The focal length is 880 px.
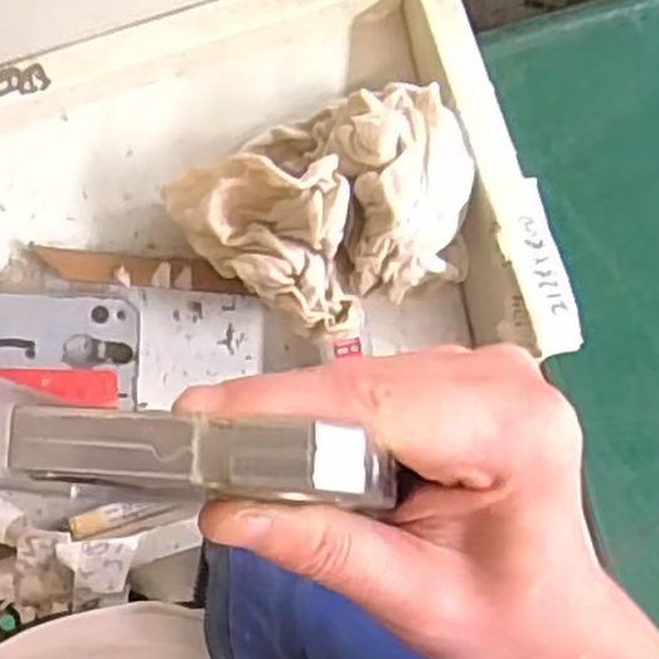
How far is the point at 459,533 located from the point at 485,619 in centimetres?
2.4

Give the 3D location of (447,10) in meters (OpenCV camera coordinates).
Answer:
(0.051, -0.143, 0.433)

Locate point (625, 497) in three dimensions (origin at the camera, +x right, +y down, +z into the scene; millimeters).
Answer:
(223, 130, 700)

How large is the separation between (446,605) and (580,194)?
54.2 centimetres

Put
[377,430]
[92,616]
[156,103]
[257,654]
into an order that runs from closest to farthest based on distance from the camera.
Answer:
[377,430], [257,654], [92,616], [156,103]

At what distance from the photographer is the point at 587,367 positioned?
70.5cm

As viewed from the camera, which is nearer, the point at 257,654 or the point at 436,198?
the point at 257,654

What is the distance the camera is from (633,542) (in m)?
0.695

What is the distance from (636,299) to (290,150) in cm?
37.0

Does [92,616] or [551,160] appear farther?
[551,160]

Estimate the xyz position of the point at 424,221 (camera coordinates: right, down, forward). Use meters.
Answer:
(0.041, -0.047, 0.414)

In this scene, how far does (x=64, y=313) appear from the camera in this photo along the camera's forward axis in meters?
0.427

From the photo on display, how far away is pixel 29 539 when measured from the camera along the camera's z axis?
43.2cm

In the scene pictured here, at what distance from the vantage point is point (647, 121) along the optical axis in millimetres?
730

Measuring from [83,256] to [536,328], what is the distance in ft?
0.719

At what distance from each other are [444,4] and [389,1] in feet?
0.116

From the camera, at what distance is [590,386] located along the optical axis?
0.702 metres

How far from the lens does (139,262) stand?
0.440 metres

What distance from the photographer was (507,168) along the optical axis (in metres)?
0.433

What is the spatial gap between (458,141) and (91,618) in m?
0.279

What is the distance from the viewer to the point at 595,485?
0.702m

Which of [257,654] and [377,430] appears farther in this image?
[257,654]

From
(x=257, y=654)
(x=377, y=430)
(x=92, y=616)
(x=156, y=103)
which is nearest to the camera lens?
(x=377, y=430)
